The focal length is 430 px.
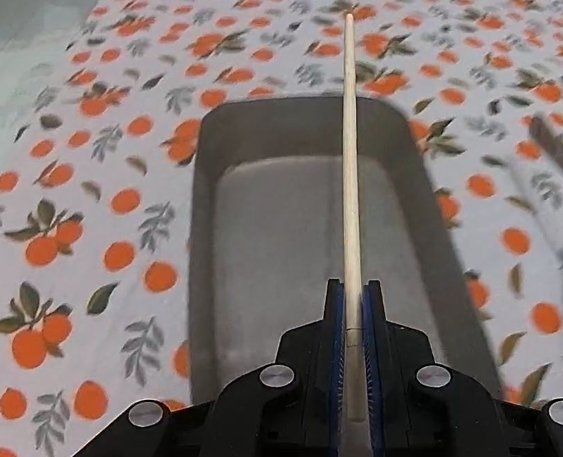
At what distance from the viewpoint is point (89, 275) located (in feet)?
0.793

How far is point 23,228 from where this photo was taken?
0.858 ft

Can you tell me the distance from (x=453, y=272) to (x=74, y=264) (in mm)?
221

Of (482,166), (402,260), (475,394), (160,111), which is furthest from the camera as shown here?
(160,111)

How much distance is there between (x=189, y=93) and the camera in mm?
338

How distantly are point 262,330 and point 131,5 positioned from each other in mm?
434

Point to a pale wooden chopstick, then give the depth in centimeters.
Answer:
(350,147), 15.9 centimeters

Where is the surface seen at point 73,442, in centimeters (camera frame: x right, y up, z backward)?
(-11.4, -11.4, -18.4)

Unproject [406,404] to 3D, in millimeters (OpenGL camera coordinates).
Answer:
(22, -34, -73)

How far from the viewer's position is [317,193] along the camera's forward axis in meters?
0.270

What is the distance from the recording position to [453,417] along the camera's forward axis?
0.063 metres

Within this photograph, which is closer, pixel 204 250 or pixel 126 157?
pixel 204 250

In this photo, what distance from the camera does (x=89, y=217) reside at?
0.876 ft

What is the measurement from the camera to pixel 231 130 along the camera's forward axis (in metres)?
0.258

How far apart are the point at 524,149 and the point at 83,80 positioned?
0.402 metres

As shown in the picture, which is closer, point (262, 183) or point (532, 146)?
point (262, 183)

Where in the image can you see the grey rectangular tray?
(207, 216)

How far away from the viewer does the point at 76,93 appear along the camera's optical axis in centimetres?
34.7

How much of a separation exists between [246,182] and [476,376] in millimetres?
182
